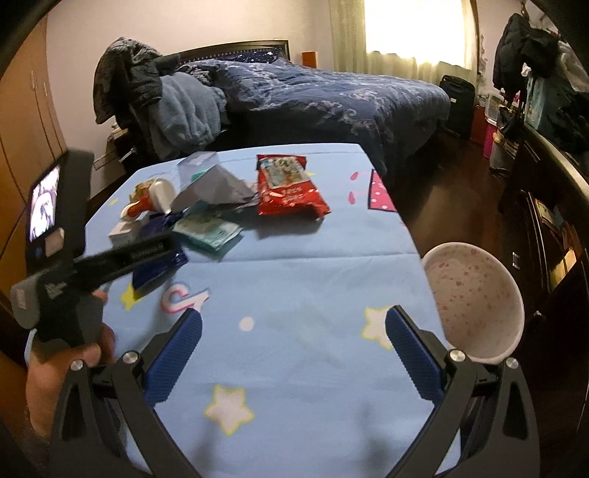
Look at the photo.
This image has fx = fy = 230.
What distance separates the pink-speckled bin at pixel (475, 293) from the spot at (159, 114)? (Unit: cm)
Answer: 102.9 cm
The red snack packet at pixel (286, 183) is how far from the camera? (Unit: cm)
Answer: 26.7 cm
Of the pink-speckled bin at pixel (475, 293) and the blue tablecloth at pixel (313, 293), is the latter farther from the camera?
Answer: no
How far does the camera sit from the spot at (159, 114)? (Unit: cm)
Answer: 58.6 cm
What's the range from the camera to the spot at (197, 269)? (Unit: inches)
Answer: 8.7 in
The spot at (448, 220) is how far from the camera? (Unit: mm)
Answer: 983 mm
